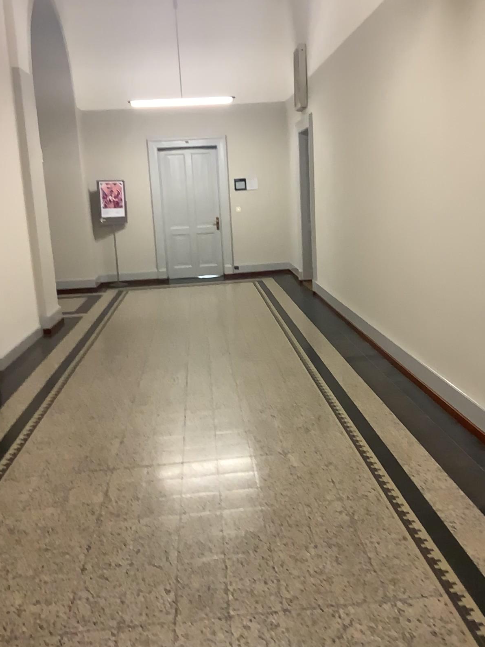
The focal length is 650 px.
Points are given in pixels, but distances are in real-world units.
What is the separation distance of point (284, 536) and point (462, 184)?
91.3 inches

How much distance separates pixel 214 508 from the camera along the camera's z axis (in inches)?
127

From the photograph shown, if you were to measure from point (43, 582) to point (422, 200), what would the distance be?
3446 mm

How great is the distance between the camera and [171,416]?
451cm

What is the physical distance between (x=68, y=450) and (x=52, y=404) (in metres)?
0.87

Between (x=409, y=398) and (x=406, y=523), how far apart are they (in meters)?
1.76

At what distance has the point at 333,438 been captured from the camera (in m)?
4.02

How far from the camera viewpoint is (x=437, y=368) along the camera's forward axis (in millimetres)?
4593

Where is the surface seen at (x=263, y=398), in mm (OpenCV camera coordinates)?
(154, 551, 4800)

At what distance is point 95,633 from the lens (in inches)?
94.2

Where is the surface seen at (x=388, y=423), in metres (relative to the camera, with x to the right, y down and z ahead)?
(0.94, 0.64, 4.19)

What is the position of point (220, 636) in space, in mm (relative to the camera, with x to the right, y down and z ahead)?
(-76, 1097, 2341)

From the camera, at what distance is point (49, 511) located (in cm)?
331

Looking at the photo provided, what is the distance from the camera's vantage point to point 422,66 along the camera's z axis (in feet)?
14.5

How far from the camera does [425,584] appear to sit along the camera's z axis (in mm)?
2544

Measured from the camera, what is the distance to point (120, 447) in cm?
404

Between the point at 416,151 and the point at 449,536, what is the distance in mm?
2851
